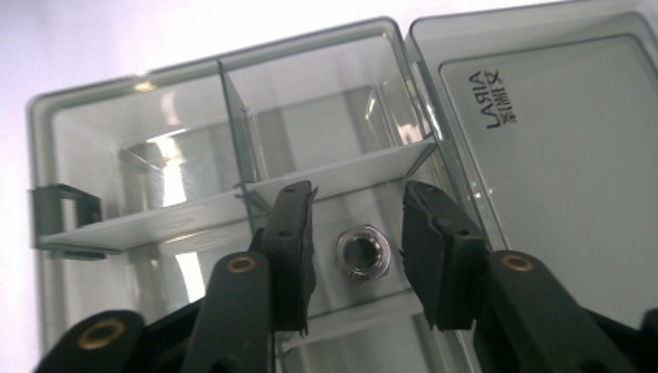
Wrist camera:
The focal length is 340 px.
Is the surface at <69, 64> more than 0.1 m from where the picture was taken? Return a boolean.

true

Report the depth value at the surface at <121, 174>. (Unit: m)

around 0.151 m

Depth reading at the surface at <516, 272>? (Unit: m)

around 0.064 m

